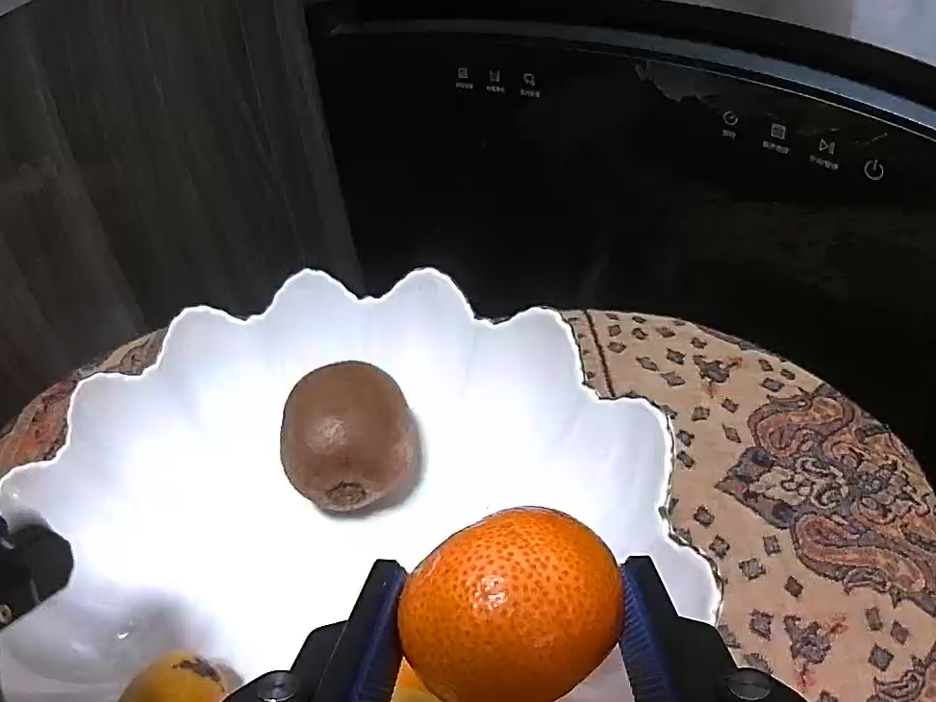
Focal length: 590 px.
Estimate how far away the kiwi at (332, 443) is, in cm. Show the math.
Actual size ≈ 5.8 cm
Edges: (280, 456), (417, 422)
Apparent size = √((417 - 280)² + (456 - 422)²) = 141 px
Depth = focal length × actual size / apparent size = 590 × 5.8 / 141 = 24.3 cm
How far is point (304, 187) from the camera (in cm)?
53.9
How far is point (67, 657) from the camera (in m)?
0.183
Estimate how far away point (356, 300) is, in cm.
26.5
